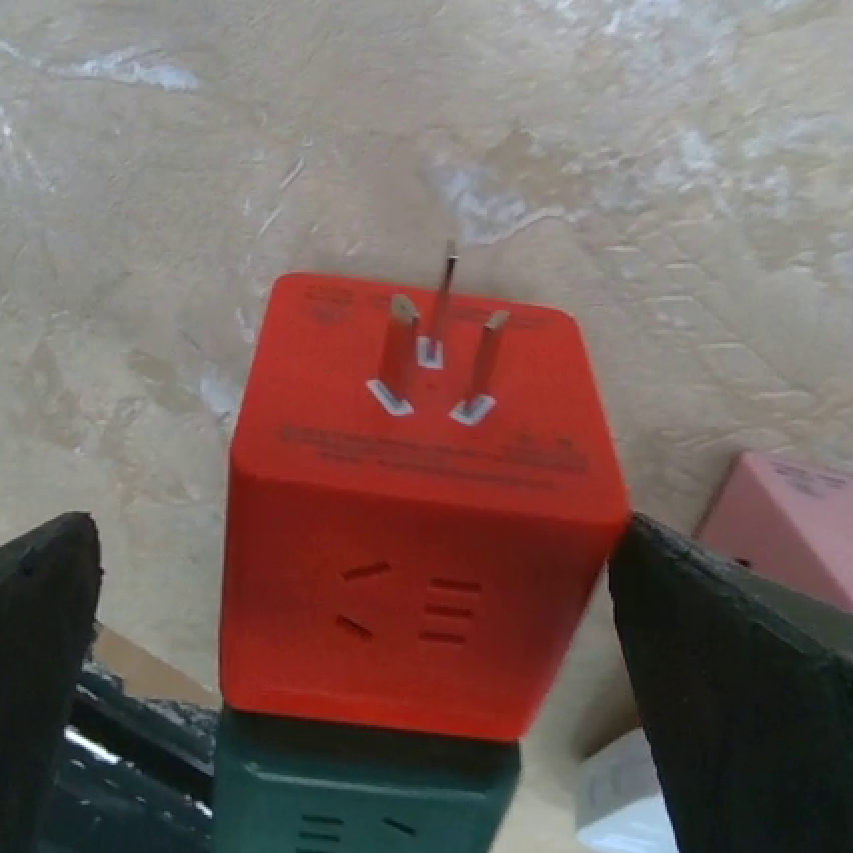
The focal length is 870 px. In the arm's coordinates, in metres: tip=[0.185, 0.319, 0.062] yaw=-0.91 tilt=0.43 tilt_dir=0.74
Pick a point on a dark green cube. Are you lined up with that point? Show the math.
Dark green cube: pixel (326, 788)
Spot straight below the gripper: (352, 538)
Error right in the picture: about -0.004 m
Error up in the picture: about -0.046 m
Picture right, in the arm's axes = (cos(yaw), sin(yaw)) = (cos(-0.91), sin(-0.91)) = (0.614, -0.790)
Picture up, in the arm's axes = (-sin(yaw), cos(yaw)) = (0.790, 0.614)
Move = error right * picture right + error up * picture up = -0.004 * (0.614, -0.790) + (-0.046) * (0.790, 0.614) = (-0.039, -0.025) m
Target = tip + move = (0.185, 0.319) + (-0.039, -0.025) = (0.146, 0.294) m
Distance to move = sqrt((-0.039)^2 + (-0.025)^2) = 0.046 m
Lined up (within 0.02 m)? 0.046 >= 0.02, so no
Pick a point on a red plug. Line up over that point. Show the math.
Red plug: pixel (426, 514)
Spot straight below the gripper: (352, 538)
Error right in the picture: about 0.012 m
Error up in the picture: about 0.015 m
Picture right, in the arm's axes = (cos(yaw), sin(yaw)) = (cos(-0.91), sin(-0.91)) = (0.614, -0.790)
Picture up, in the arm's axes = (-sin(yaw), cos(yaw)) = (0.790, 0.614)
Move = error right * picture right + error up * picture up = 0.012 * (0.614, -0.790) + 0.015 * (0.790, 0.614) = (0.019, 0.000) m
Target = tip + move = (0.185, 0.319) + (0.019, 0.000) = (0.204, 0.319) m
Distance to move = sqrt(0.019^2 + 0.000^2) = 0.019 m
Lined up to begin with (within 0.02 m)? 0.019 < 0.02, so yes
